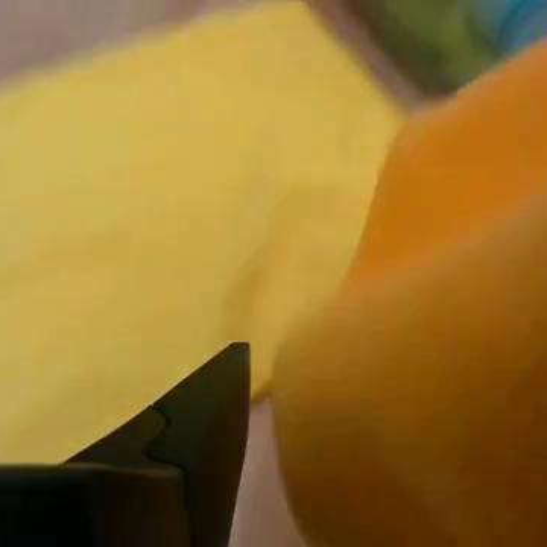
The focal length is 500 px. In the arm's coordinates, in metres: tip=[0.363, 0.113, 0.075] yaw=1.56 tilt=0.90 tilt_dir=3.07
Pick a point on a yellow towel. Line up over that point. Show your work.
Yellow towel: at (93, 222)
Spot straight below the gripper: (296, 440)
Offset right in the picture: about -0.089 m
Offset up in the picture: about 0.091 m
Picture right, in the arm's axes = (cos(yaw), sin(yaw)) = (cos(1.56), sin(1.56)) = (0.011, 1.000)
Picture up, in the arm's axes = (-sin(yaw), cos(yaw)) = (-1.000, 0.011)
Move = offset right * picture right + offset up * picture up = -0.089 * (0.011, 1.000) + 0.091 * (-1.000, 0.011) = (-0.092, -0.088) m
Goal = tip + move = (0.363, 0.113) + (-0.092, -0.088) = (0.271, 0.025) m
Distance to move = sqrt((-0.092)^2 + (-0.088)^2) = 0.127 m
Lined up before moving (within 0.02 m)? 0.127 >= 0.02, so no
